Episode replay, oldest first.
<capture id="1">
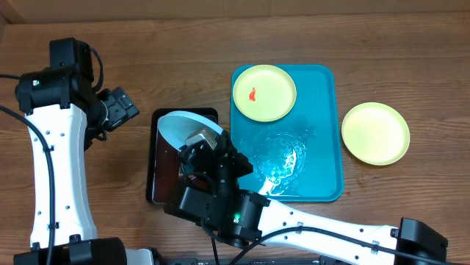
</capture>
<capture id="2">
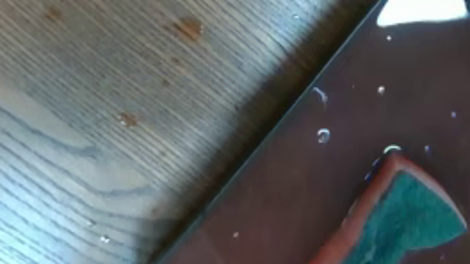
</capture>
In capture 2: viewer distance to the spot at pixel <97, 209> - 33.0 cm.
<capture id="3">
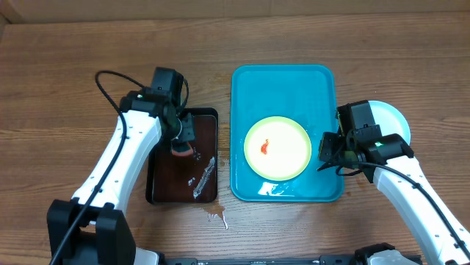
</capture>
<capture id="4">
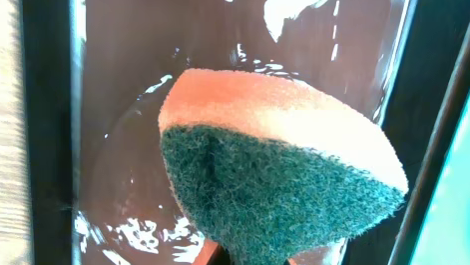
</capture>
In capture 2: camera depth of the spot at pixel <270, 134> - 31.8 cm.
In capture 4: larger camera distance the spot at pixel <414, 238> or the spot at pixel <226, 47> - The spot at pixel <414, 238>.
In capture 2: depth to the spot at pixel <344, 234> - 32.6 cm.
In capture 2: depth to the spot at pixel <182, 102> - 31.6 cm.
